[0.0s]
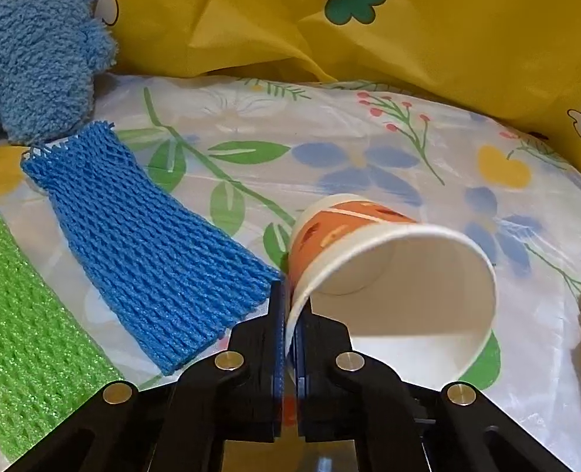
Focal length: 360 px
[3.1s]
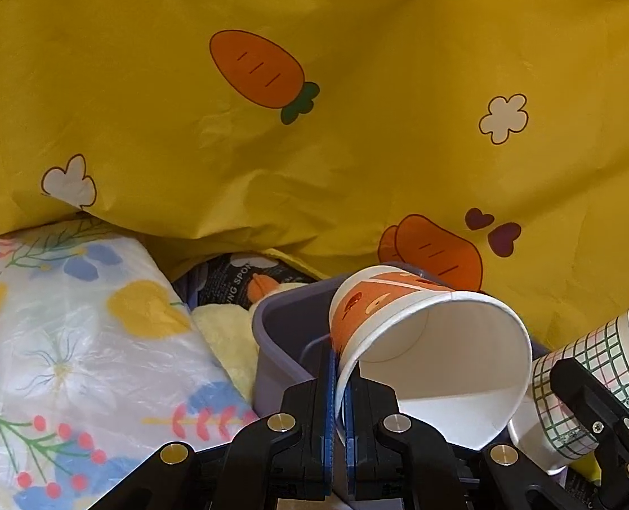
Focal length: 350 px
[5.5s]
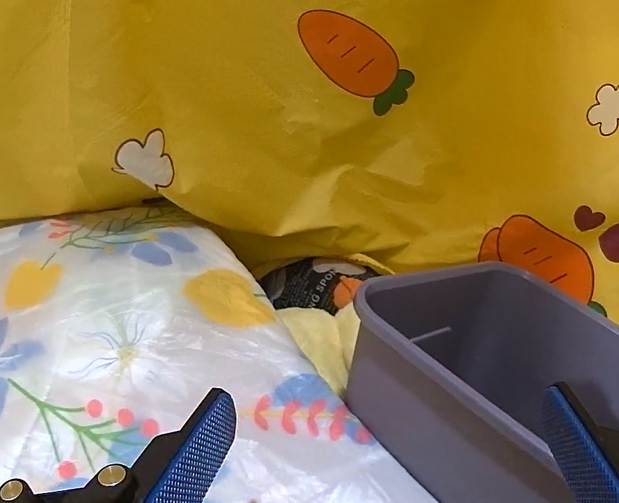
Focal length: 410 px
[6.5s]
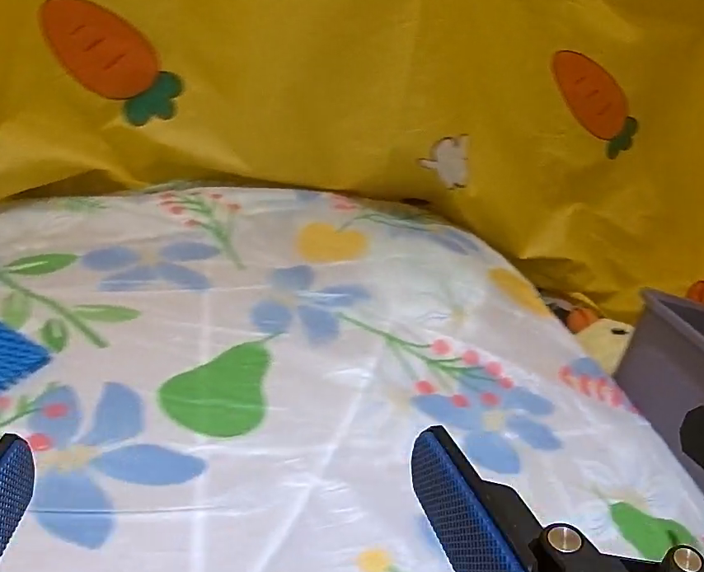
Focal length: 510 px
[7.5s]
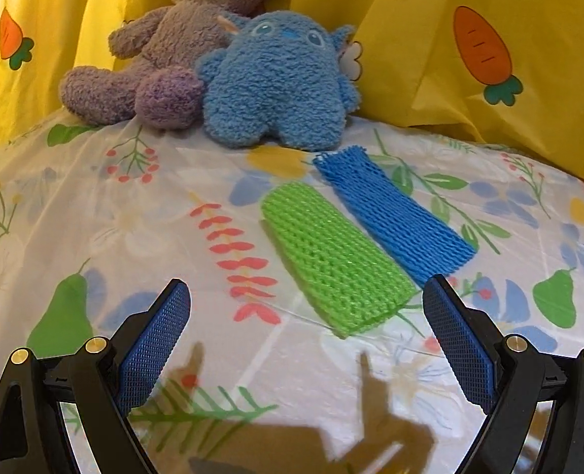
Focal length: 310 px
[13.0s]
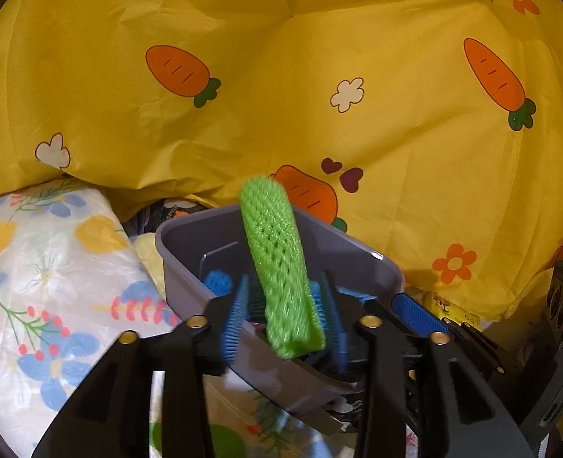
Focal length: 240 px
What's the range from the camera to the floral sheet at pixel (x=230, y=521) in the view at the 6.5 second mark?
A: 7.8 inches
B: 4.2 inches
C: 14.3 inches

A

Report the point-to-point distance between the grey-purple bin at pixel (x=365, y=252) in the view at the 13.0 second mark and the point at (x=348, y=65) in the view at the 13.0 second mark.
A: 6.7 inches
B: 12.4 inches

B

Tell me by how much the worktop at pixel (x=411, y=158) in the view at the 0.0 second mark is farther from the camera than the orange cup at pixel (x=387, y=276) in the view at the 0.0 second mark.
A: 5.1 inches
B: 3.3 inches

A

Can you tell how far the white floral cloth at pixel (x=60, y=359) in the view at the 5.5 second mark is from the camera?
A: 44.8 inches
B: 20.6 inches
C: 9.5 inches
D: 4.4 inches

C

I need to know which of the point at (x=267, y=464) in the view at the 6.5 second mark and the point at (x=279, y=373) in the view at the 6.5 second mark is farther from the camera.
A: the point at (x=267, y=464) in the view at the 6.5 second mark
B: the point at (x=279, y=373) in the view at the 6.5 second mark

B

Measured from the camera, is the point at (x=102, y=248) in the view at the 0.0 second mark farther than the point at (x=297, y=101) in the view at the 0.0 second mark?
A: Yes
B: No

B

